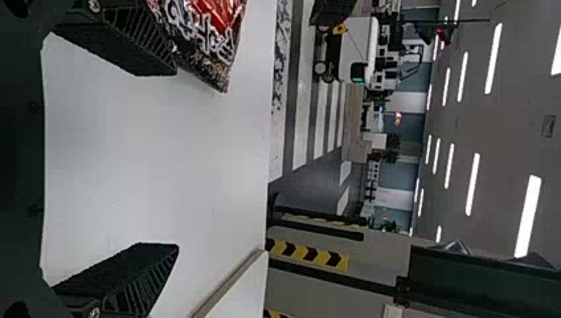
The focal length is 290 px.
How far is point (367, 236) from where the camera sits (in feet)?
8.952

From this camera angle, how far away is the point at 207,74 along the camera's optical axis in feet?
1.202

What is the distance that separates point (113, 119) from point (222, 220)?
0.861ft

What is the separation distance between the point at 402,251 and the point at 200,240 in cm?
244.7

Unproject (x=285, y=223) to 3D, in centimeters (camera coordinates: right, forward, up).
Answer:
(0.1, 241.4, -54.9)

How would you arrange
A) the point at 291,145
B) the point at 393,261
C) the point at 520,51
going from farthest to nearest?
1. the point at 520,51
2. the point at 291,145
3. the point at 393,261

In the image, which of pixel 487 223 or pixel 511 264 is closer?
pixel 511 264

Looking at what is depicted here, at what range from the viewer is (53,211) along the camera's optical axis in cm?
23.0

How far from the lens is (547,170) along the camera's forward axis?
315.7 centimetres

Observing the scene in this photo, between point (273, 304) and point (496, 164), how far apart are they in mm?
4239

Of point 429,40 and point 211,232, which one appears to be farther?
point 429,40

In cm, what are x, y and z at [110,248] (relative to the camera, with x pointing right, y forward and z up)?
(-17.3, 28.3, -9.0)

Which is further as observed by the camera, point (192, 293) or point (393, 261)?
point (393, 261)

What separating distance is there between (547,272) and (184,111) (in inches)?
67.47

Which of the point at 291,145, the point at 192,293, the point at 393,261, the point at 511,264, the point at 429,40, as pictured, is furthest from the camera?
the point at 429,40

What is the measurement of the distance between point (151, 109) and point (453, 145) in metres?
8.674

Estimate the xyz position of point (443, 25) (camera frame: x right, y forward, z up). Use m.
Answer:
(3.040, 5.452, 2.524)

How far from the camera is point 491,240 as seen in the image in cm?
440.4

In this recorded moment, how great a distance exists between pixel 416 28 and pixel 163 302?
21.881ft

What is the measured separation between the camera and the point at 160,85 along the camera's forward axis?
32.3 centimetres

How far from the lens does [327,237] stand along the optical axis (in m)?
2.619

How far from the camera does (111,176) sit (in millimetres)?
277

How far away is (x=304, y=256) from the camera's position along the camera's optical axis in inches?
92.61
